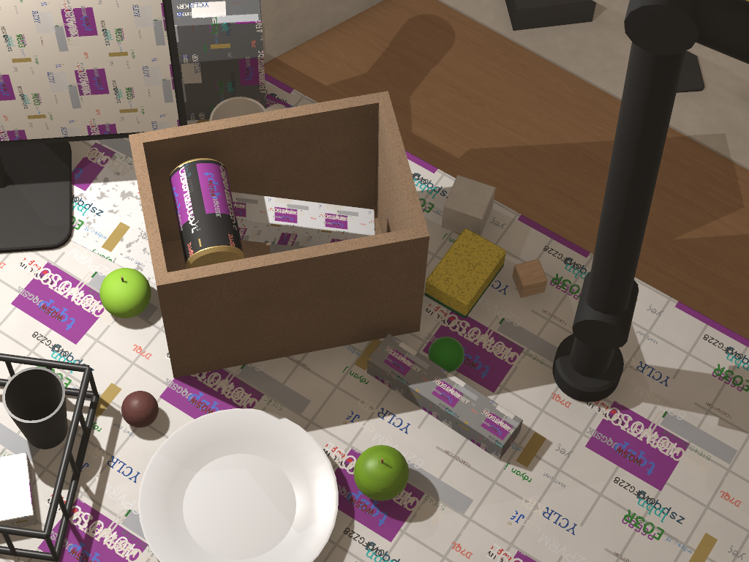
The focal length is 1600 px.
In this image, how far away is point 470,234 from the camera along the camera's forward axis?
1.966 metres

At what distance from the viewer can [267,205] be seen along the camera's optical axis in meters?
1.876

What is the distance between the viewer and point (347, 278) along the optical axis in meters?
1.786

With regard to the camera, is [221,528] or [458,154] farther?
[458,154]

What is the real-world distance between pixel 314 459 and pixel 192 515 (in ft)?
0.494

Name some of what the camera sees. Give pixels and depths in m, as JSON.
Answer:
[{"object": "cup", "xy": [36, 403], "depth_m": 1.849}, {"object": "ball", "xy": [447, 353], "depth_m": 1.878}]

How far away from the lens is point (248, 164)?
1882mm

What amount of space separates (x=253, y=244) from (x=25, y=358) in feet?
1.075

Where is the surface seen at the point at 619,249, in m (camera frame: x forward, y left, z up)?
(1.628, -0.249, 0.032)

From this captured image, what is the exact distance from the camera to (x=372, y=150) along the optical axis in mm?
1916

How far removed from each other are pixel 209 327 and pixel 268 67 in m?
1.528

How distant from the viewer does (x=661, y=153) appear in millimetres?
1500

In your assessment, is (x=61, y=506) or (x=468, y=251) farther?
(x=468, y=251)

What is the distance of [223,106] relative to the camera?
1.978 metres

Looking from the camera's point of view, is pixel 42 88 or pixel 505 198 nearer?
pixel 42 88

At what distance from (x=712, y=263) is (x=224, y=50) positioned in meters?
1.391

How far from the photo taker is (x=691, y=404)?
6.228 ft

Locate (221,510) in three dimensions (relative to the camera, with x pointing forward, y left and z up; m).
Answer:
(1.812, 0.173, -0.259)
